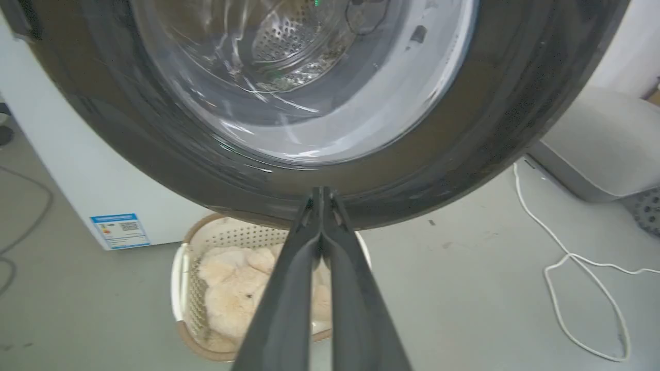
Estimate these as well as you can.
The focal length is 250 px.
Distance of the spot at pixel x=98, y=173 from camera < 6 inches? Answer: no
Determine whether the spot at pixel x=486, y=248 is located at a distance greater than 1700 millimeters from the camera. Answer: no
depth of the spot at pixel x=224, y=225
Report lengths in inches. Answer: approx. 18.8 inches
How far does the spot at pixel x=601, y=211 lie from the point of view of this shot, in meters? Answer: approx. 1.073 meters
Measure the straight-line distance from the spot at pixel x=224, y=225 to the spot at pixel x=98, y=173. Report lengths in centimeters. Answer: approx. 20.8 centimeters
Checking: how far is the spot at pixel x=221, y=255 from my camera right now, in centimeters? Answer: approx. 44.8 centimeters
